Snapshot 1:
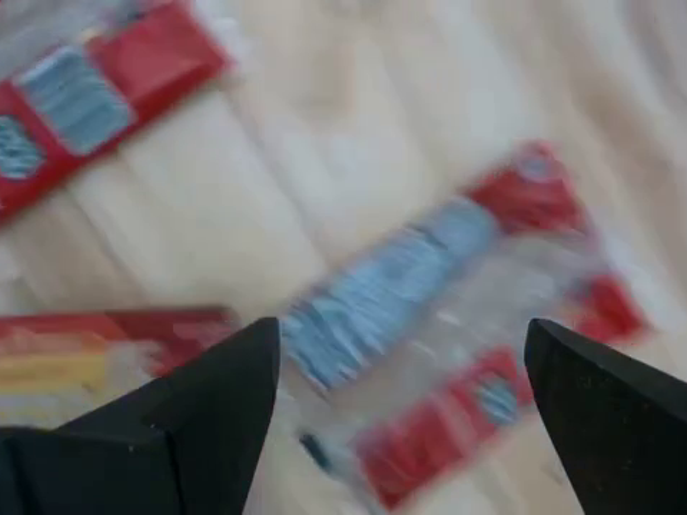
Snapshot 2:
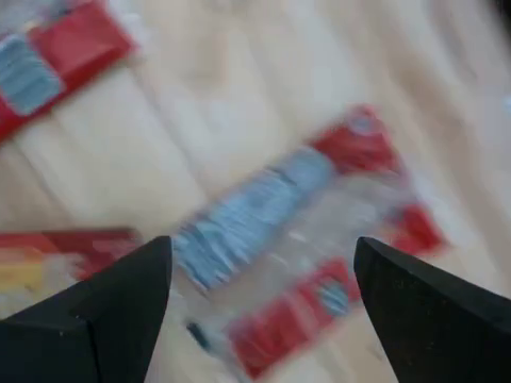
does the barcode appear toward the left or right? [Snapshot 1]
Left
